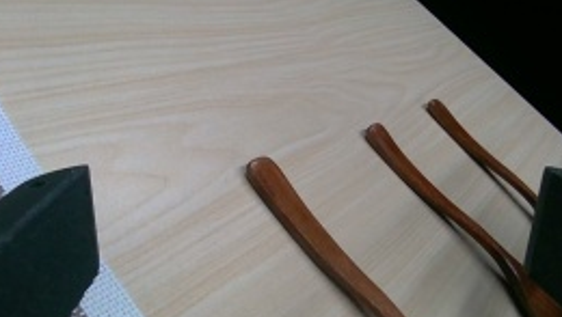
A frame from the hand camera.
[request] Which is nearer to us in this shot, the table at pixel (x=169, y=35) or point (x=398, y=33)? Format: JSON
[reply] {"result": "table at pixel (x=169, y=35)"}
